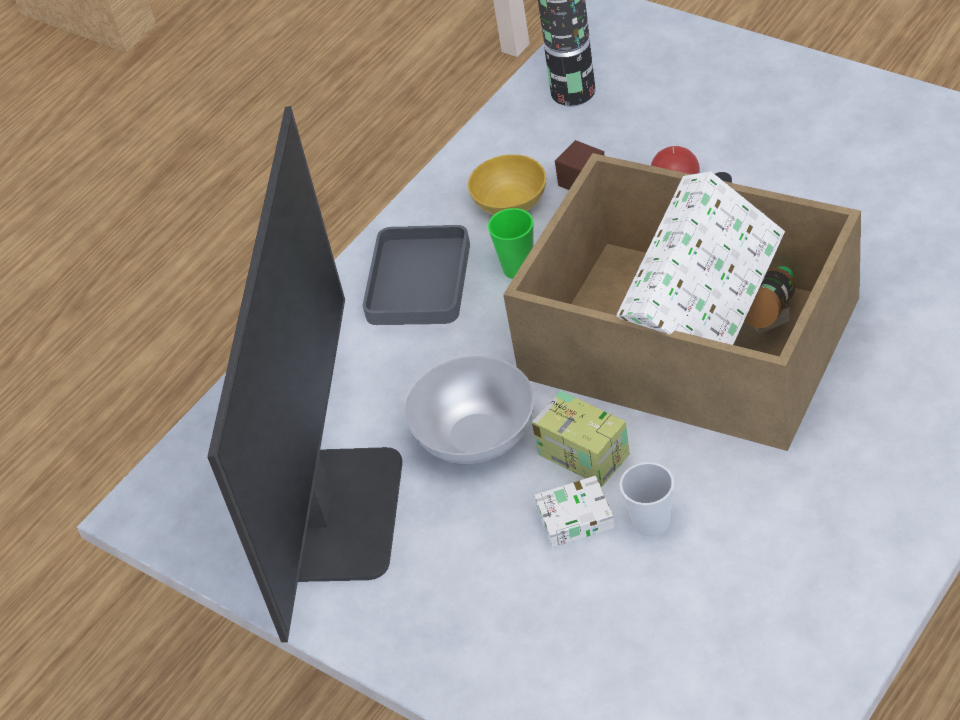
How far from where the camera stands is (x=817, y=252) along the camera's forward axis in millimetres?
2509

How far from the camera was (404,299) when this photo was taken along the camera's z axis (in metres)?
2.678

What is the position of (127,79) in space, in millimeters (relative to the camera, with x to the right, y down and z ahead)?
(-823, -655, 4181)

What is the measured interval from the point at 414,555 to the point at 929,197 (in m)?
0.960

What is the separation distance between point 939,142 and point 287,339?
1135 mm

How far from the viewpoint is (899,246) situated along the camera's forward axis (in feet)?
8.569

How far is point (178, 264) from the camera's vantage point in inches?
146.57

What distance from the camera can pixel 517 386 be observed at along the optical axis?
2.477 m

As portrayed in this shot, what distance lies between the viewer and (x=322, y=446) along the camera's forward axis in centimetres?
250.8

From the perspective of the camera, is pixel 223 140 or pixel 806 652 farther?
pixel 223 140

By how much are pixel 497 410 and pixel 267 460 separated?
19.61 inches

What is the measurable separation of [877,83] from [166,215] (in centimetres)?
163.4

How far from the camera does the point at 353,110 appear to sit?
3.984 metres

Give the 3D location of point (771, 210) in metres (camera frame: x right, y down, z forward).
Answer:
(0.405, -0.208, 2.490)

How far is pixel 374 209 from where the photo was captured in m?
3.752

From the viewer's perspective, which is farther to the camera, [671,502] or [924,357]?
[924,357]

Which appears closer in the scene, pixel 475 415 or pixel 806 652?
pixel 806 652
